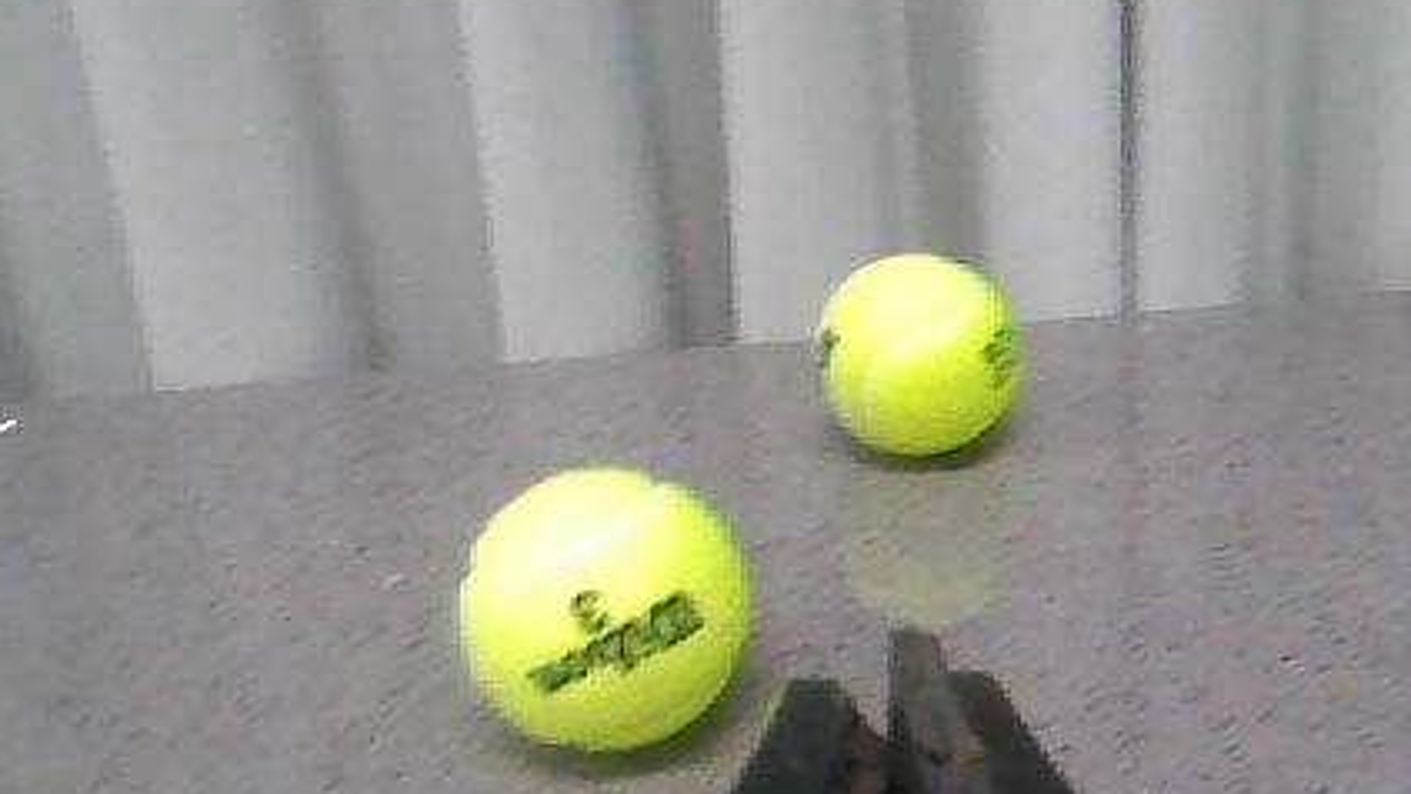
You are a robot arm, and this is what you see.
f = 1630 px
- How much is the width of the tennis ball @ x=605, y=595? Answer in centimeters. A rough figure will do. Tell me briefly.
- About 7 cm.
